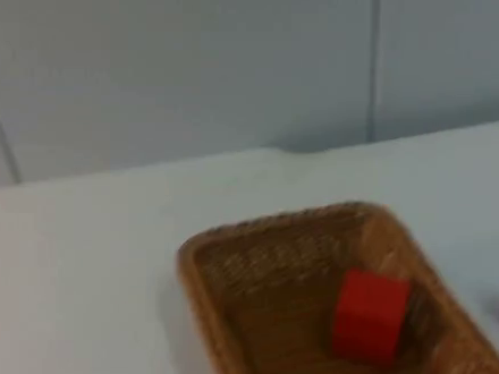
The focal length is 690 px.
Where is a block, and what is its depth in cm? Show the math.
Position in the image: (372, 300)
Endpoints: (358, 360), (378, 275)
Span in pixels = √((378 − 358)² + (360 − 275)²) = 87 px
Physical span ≈ 6.9 cm
Depth = focal length × physical span / span in pixels = 690 × 6.9 / 87 = 54.7 cm
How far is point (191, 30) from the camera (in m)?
0.699
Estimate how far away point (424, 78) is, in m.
0.818
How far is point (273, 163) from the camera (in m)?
0.791
